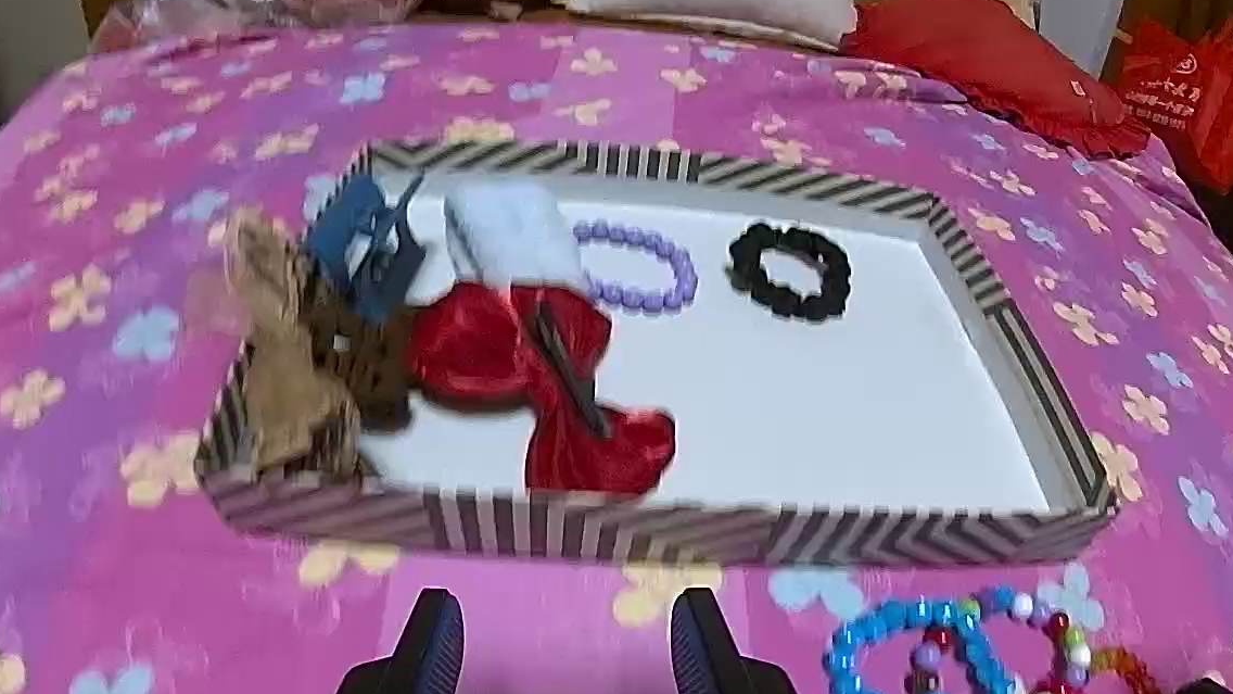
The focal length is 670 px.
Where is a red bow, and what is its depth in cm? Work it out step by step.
Pixel: (474, 350)
Opposite edges: (450, 292), (656, 484)
Size in the image = sqrt((656 - 450)^2 + (484 - 292)^2) = 282 px
Real size: about 10.4 cm
Depth = focal length * real size / size in the image = 670 * 10.4 / 282 = 24.7 cm
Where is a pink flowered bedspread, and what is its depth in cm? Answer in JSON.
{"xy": [23, 600], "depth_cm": 18.7}
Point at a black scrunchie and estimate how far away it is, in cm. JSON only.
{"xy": [813, 247], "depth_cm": 32.1}
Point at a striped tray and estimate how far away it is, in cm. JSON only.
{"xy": [469, 521], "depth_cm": 19.5}
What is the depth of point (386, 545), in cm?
21.6
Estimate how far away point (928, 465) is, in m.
0.247
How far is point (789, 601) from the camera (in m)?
0.209
